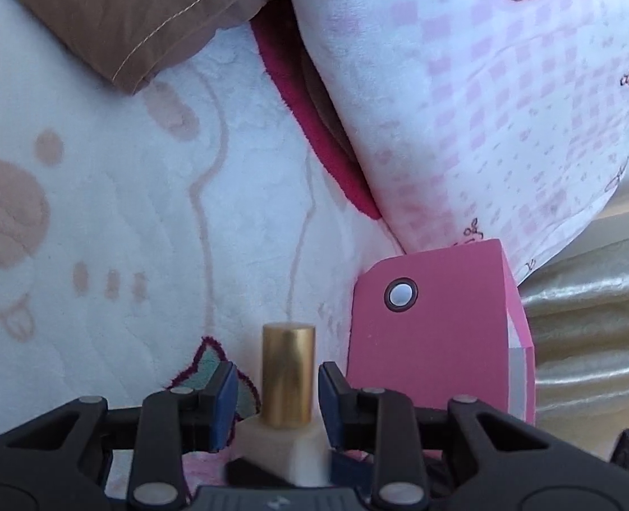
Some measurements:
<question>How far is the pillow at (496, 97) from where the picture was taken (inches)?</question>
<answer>10.2 inches</answer>
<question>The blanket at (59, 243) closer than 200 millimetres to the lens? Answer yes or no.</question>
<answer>yes</answer>
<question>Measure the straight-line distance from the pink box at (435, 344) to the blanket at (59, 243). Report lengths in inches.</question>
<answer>8.5 inches</answer>
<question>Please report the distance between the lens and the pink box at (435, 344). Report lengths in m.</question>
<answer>0.252 metres</answer>
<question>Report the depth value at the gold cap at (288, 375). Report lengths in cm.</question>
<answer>16.4 centimetres</answer>
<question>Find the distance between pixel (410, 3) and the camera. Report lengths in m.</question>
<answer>0.159 metres</answer>
